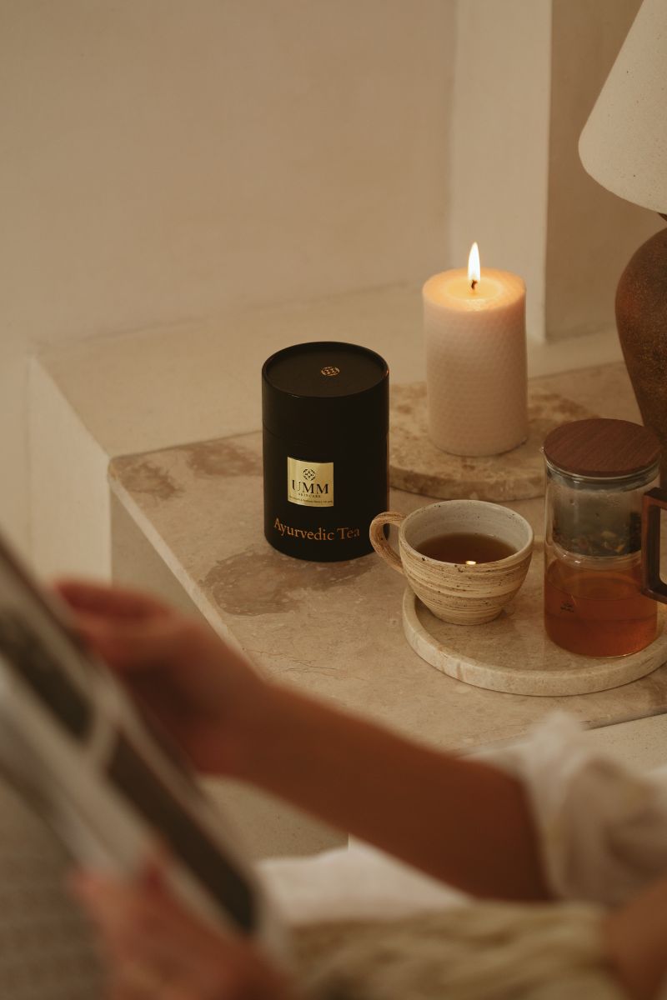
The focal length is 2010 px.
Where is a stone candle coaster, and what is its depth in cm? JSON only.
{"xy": [471, 472], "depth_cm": 148.0}
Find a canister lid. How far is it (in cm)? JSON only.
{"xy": [325, 393], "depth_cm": 134.6}
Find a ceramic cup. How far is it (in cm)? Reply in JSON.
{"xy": [458, 578], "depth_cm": 127.0}
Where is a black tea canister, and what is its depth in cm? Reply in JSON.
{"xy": [324, 449], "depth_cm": 135.0}
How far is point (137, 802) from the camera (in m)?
0.81
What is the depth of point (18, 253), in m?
1.73
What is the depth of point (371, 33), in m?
1.78
